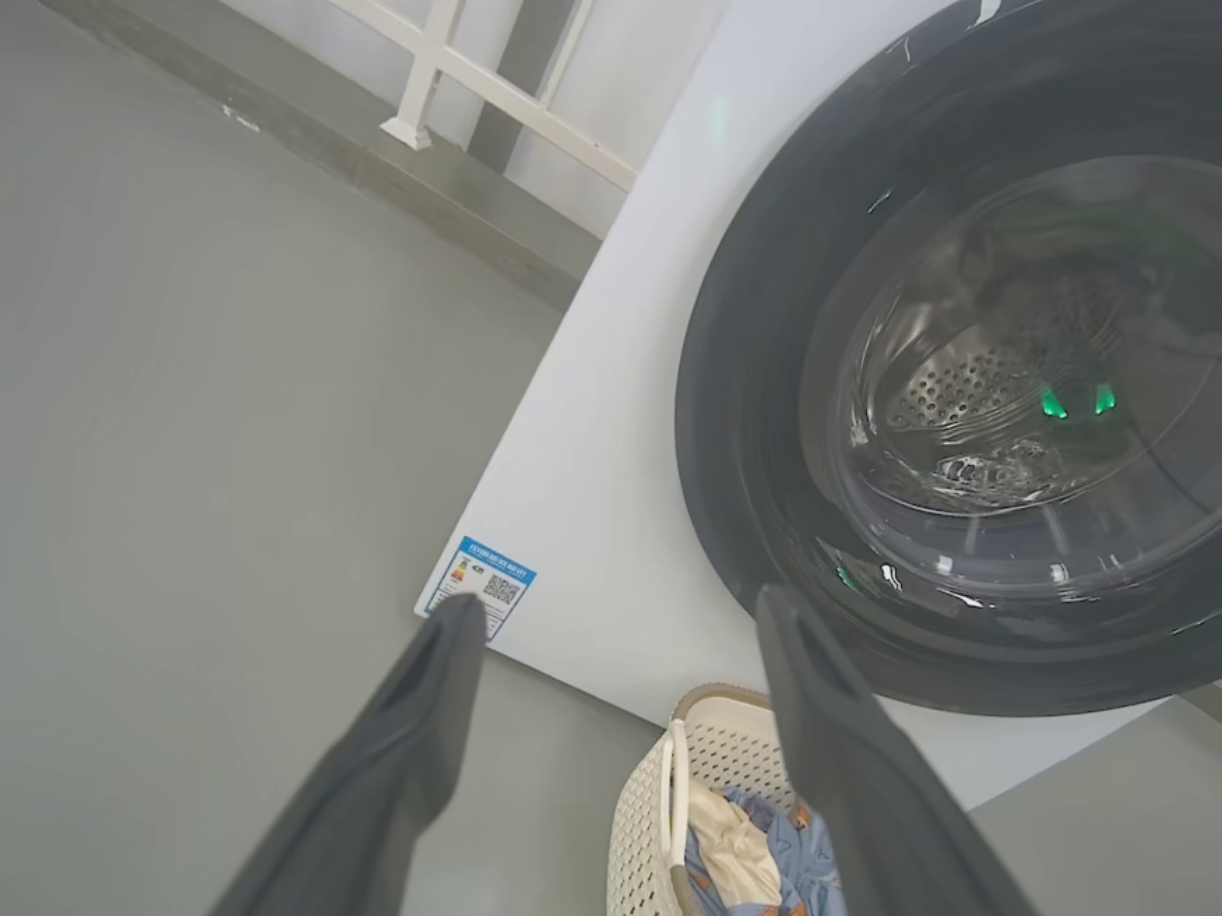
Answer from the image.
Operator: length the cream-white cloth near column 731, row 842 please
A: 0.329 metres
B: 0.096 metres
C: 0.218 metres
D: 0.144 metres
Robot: B
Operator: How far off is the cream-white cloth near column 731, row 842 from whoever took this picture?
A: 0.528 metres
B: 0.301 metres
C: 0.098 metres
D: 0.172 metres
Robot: A
